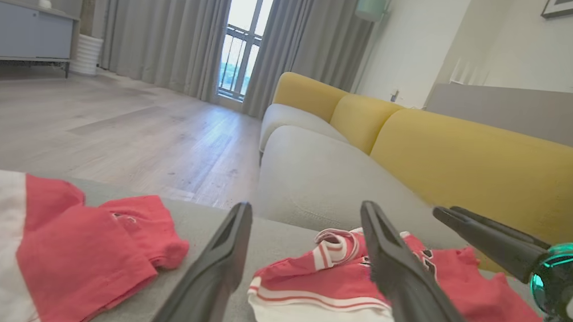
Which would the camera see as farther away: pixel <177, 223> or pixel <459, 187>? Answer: Pixel <459, 187> is farther.
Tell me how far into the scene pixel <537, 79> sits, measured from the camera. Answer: Looks like 1.4 meters.
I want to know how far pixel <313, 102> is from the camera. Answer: Maybe 2.8 meters.
